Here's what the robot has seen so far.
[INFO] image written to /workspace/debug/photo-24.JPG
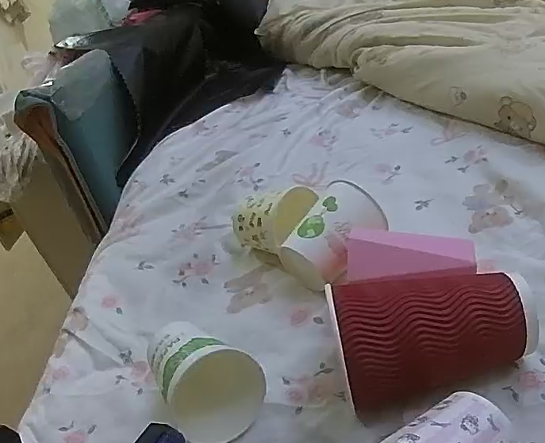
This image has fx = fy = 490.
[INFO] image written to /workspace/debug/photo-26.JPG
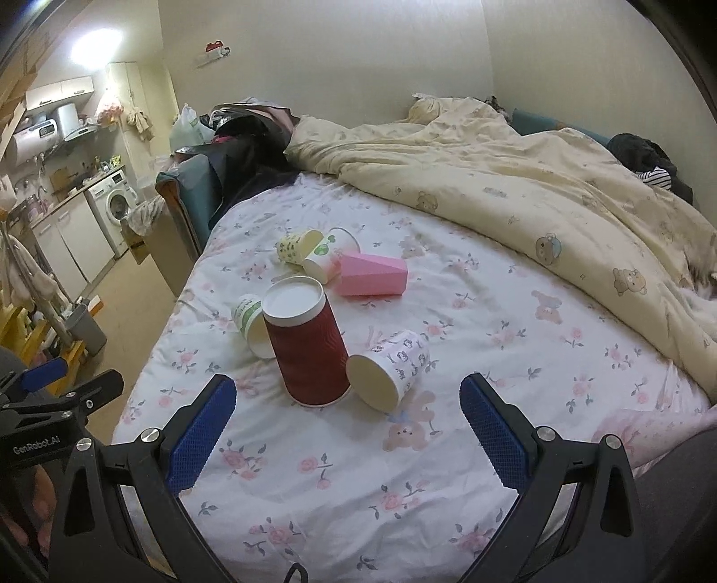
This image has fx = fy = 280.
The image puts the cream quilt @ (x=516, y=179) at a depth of 21 in.
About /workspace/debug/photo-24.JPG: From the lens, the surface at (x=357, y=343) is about 11 in away.
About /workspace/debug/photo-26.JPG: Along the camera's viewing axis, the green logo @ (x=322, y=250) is 17 in out.
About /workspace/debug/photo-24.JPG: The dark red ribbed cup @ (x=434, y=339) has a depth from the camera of 11 in.
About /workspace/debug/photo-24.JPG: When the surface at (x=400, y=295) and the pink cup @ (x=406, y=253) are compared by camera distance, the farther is the pink cup @ (x=406, y=253).
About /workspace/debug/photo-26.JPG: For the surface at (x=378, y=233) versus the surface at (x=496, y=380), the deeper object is the surface at (x=378, y=233).
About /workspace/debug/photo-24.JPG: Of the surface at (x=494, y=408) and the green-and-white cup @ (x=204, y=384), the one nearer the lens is the surface at (x=494, y=408).
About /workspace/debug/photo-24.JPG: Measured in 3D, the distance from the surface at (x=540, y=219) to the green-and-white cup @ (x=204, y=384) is 13 in.
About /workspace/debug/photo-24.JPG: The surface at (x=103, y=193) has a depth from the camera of 27 in.
